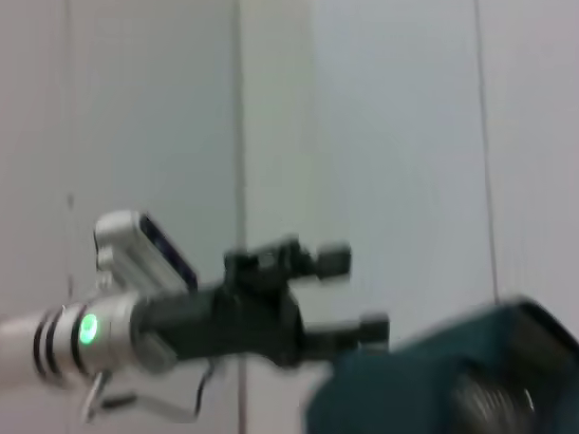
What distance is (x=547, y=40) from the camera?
0.612m

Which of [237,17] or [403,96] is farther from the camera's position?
[237,17]

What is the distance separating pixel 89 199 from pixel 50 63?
280 millimetres

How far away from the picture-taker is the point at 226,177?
1400 millimetres

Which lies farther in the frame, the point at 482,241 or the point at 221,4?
the point at 221,4

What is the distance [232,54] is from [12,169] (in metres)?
0.515

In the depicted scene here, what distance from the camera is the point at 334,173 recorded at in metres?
0.995

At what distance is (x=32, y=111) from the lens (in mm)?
1273

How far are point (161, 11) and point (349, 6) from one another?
57.2 centimetres

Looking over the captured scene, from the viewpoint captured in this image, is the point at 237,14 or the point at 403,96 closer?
the point at 403,96

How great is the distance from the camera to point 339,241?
3.254 ft

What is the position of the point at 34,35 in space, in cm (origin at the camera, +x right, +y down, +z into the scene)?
(-50.5, -36.0, 127.2)

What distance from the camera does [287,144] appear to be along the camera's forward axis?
1.151 m

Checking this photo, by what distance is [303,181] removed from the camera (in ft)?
3.605

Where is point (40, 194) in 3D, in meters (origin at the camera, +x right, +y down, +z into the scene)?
(-0.495, -0.044, 1.280)

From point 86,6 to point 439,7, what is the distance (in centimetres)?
82.9

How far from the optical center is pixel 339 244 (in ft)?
3.258
